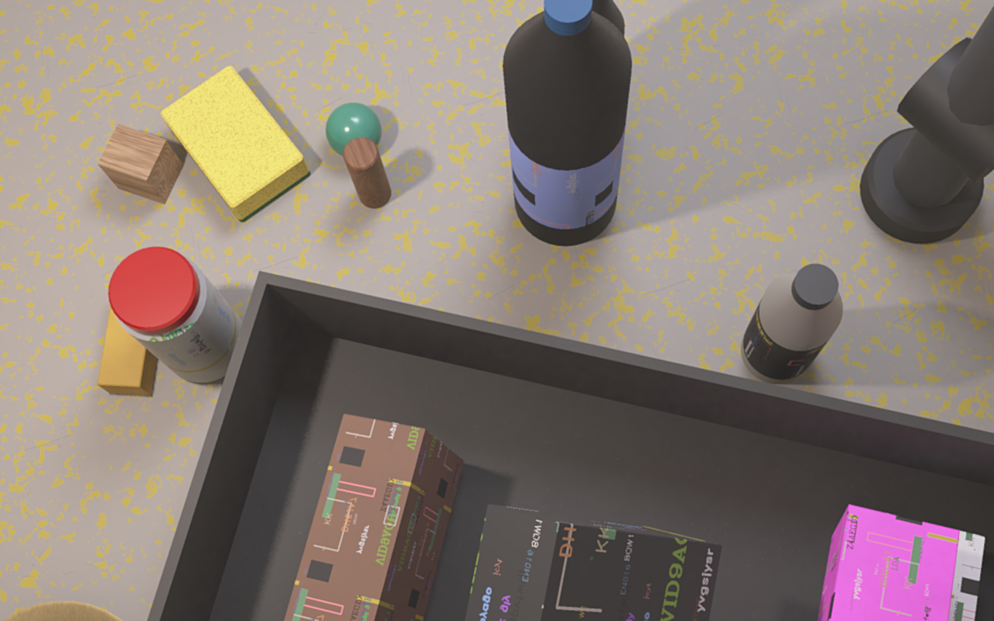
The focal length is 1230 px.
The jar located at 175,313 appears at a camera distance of 886 millimeters.
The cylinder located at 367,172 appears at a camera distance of 992 millimeters.
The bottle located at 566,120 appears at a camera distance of 822 millimeters.
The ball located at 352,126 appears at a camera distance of 1036 millimeters.
